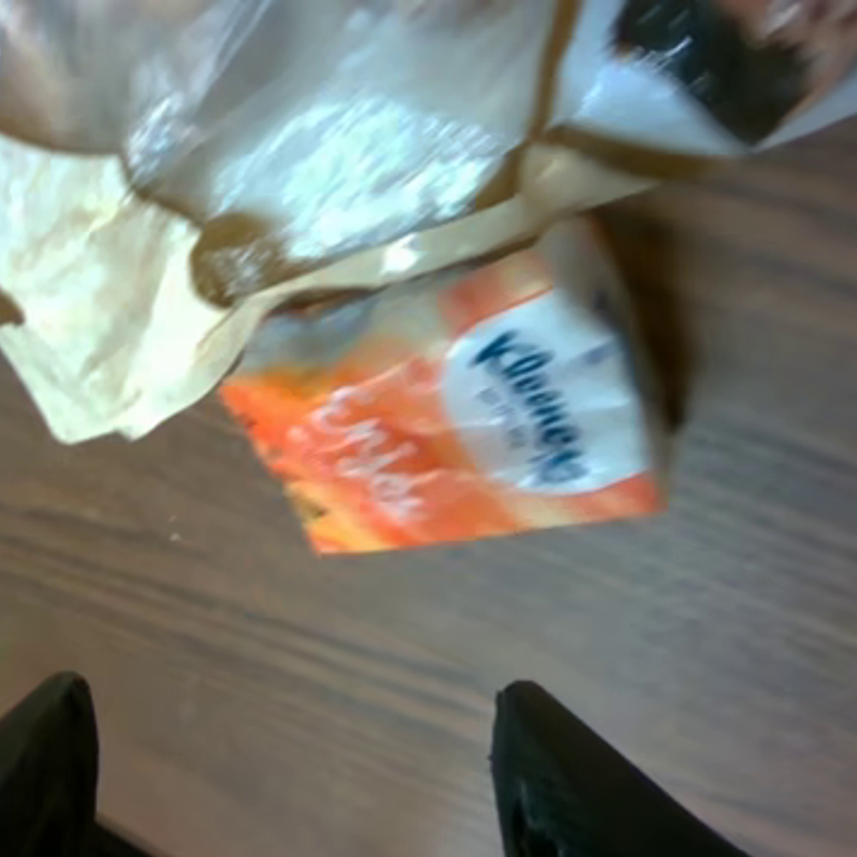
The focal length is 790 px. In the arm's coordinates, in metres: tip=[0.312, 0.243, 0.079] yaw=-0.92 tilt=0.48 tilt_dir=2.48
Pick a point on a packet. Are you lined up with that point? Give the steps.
Packet: pixel (442, 406)
Where the gripper would land: (458, 482)
Error right in the picture: about -0.003 m
Error up in the picture: about 0.015 m
Picture right, in the arm's axes = (cos(yaw), sin(yaw)) = (cos(-0.92), sin(-0.92)) = (0.606, -0.796)
Picture up, in the arm's axes = (-sin(yaw), cos(yaw)) = (0.796, 0.606)
Move = error right * picture right + error up * picture up = -0.003 * (0.606, -0.796) + 0.015 * (0.796, 0.606) = (0.010, 0.011) m
Goal = tip + move = (0.312, 0.243) + (0.010, 0.011) = (0.322, 0.254) m
Distance to move = sqrt(0.010^2 + 0.011^2) = 0.015 m
Lined up (within 0.02 m)? 0.015 < 0.02, so yes
